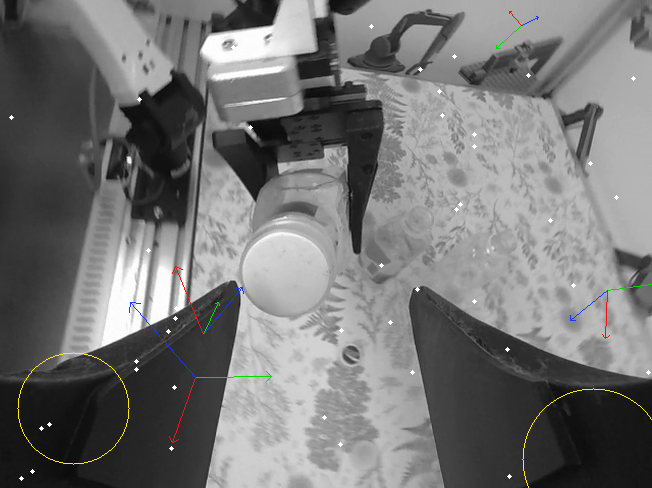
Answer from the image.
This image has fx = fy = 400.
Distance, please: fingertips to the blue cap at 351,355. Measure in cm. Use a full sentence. The distance from the fingertips to the blue cap at 351,355 is 39.0 cm.
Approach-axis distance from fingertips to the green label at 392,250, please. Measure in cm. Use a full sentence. Projected onto the approach axis, the distance from the fingertips to the green label at 392,250 comes to 22.0 cm.
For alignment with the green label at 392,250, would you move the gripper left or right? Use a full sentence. With respect to the fingers, the green label at 392,250 is located on the right.
